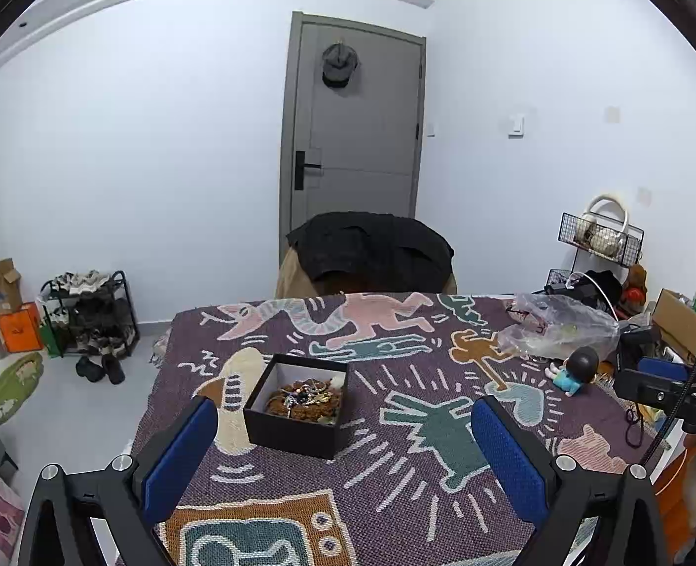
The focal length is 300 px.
* **real distance the desk located at x=389, y=509 to point x=338, y=235:** 69.0 centimetres
* **point-to-point distance point x=175, y=290–the black box located at x=291, y=434:** 172.2 centimetres
* **the black box located at x=291, y=434 camera depth:** 29.2 centimetres
* **the desk located at x=389, y=509 distance from viewpoint:** 24.2 centimetres
